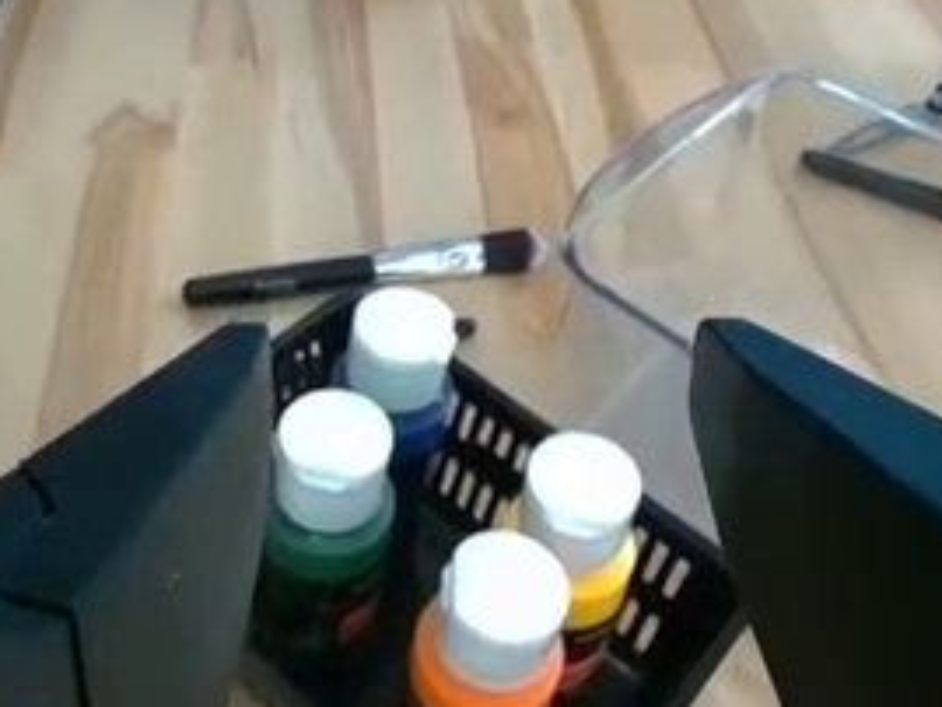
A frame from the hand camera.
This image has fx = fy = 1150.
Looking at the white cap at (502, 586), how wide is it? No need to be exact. about 3 cm
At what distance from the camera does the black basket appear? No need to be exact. about 32 cm
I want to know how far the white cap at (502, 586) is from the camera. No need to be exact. about 24 cm
